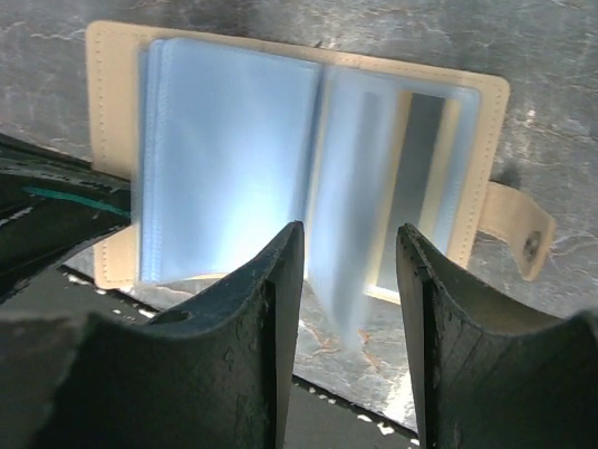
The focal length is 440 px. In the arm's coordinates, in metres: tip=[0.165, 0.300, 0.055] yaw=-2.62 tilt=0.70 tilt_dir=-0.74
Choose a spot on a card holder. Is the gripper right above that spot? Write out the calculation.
Card holder: at (115, 44)
Spot straight below the gripper: (370, 204)
Gap right in the picture ≈ -0.075 m
Gap up in the picture ≈ 0.064 m
Picture right, in the arm's axes = (cos(yaw), sin(yaw)) = (cos(-2.62), sin(-2.62)) = (-0.867, -0.498)
Picture up, in the arm's axes = (-sin(yaw), cos(yaw)) = (0.498, -0.867)
Move = gap right × picture right + gap up × picture up = -0.075 × (-0.867, -0.498) + 0.064 × (0.498, -0.867) = (0.097, -0.018) m
Target = tip + move = (0.165, 0.300) + (0.097, -0.018) = (0.262, 0.282) m
Length of the move = √(0.097² + (-0.018)²) = 0.099 m
Lined up (within 0.02 m)? 0.099 ≥ 0.02, so no
